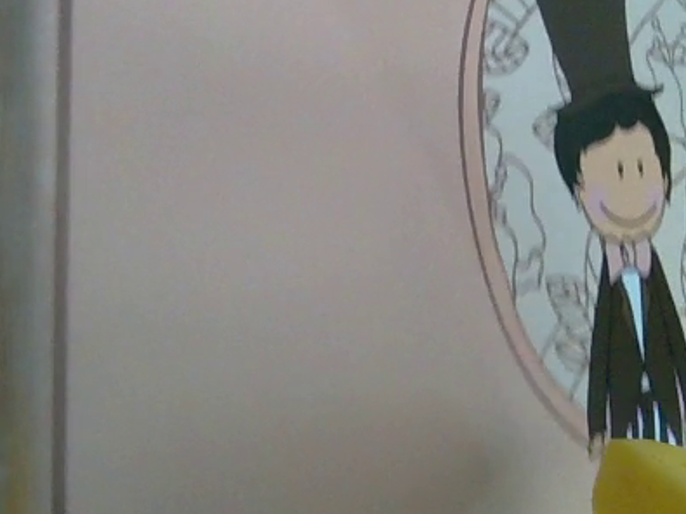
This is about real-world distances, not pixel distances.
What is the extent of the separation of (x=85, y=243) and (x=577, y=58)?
9.0cm

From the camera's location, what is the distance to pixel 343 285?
0.285 feet

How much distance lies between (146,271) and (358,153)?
0.033 metres

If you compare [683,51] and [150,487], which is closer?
[150,487]

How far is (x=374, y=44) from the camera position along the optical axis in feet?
0.301

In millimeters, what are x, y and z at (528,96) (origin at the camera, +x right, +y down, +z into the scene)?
(29, -26, 111)

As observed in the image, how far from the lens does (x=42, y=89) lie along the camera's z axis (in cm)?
6.6

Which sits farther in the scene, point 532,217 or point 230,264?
point 532,217

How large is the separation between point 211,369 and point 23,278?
0.022 meters

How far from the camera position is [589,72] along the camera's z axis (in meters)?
0.122

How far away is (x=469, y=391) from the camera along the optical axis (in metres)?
0.099

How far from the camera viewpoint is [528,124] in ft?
0.363

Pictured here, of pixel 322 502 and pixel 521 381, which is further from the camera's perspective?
pixel 521 381

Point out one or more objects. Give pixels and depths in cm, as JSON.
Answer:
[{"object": "tin", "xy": [261, 240], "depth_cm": 8.0}]

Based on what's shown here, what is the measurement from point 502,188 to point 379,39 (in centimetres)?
3.0

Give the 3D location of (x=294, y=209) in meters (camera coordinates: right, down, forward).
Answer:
(-0.006, -0.006, 0.083)

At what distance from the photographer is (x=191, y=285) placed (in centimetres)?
7.4

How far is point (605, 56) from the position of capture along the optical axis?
12.5 centimetres
